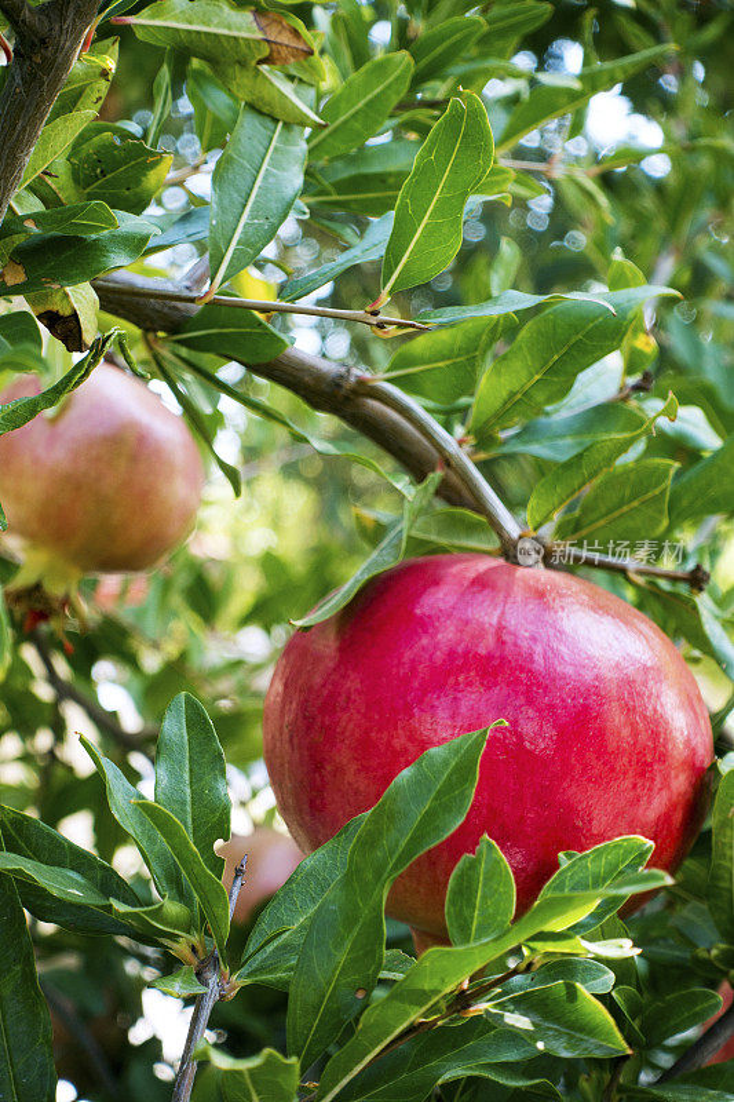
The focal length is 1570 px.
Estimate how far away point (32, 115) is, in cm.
30.3
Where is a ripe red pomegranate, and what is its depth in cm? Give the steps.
Location: (467, 679)
Edge pixels: (269, 696), (711, 741)
Size in the image = √((711 - 269)² + (741 - 696)²) = 444 px
True size ≈ 9.6 cm
Depth = focal length × true size / size in the image = 1570 × 9.6 / 444 = 33.9 cm
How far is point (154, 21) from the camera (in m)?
0.343
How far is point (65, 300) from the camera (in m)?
0.329
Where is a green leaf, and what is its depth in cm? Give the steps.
Location: (367, 889)
Edge pixels: (289, 1048), (474, 732)
Size in the image = √((474 - 289)² + (1048 - 732)²) = 366 px
True size ≈ 6.8 cm
Depth = focal length × true size / size in the image = 1570 × 6.8 / 366 = 29.2 cm
